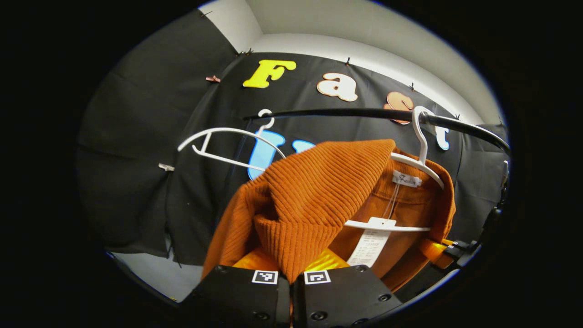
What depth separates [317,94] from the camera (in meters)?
0.694

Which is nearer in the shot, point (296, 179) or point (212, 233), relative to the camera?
point (296, 179)

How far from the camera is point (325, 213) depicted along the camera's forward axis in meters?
0.087

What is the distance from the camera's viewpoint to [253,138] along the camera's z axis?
725mm

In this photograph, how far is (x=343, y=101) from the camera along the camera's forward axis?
67.0 centimetres

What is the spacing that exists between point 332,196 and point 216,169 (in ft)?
2.611

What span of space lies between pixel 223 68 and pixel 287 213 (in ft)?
4.213

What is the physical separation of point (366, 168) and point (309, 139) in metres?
0.598

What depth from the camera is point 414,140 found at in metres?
0.586

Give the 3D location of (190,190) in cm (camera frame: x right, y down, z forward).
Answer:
(-64.5, 17.3, 76.0)

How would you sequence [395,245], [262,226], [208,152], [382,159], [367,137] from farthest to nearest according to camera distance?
[208,152] > [367,137] > [395,245] > [382,159] > [262,226]

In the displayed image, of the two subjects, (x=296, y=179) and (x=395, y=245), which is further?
(x=395, y=245)

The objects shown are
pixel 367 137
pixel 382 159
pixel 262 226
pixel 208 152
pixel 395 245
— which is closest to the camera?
pixel 262 226

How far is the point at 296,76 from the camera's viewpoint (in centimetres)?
72.4

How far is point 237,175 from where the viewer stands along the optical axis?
717 mm

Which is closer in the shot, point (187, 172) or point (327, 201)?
point (327, 201)

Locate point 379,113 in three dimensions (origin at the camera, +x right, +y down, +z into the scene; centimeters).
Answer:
(13.0, -8.9, 17.4)

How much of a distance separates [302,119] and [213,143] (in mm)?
528

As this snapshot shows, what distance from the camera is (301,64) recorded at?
73.5 cm

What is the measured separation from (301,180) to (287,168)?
14 millimetres

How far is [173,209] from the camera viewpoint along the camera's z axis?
2.481 feet

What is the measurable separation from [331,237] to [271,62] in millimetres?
1137

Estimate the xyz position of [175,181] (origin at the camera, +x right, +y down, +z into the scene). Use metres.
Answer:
(-0.800, 0.115, 0.769)
